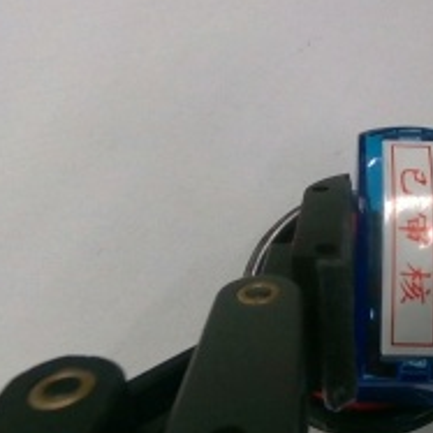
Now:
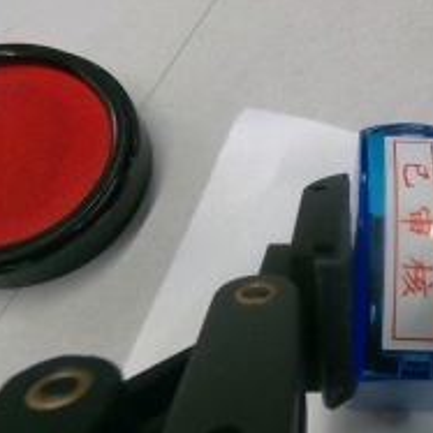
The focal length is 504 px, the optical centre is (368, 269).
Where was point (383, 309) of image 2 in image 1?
moved
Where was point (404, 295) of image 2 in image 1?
moved
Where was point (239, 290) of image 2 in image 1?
on the gripper
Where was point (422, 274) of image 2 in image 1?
moved
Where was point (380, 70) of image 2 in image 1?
out of view
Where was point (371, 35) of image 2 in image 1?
out of view
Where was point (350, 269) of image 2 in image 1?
on the gripper
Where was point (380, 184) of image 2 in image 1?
moved
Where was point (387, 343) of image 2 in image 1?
moved
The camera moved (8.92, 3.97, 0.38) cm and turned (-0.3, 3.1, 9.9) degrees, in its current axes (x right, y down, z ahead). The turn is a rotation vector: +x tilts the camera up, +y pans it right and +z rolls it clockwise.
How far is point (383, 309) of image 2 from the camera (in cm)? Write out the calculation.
In image 1: it moved, so can't triangulate
Depth ≈ 9.2 cm
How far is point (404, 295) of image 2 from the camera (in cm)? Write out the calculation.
In image 1: it moved, so can't triangulate
Depth ≈ 9.2 cm
